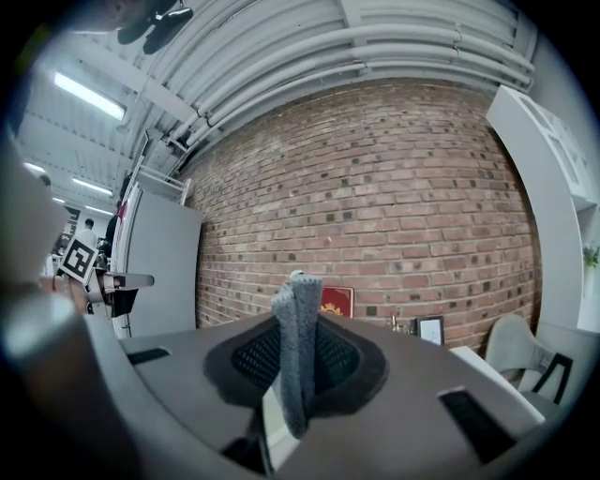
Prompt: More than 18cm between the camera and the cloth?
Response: No

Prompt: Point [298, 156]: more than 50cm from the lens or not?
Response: Yes

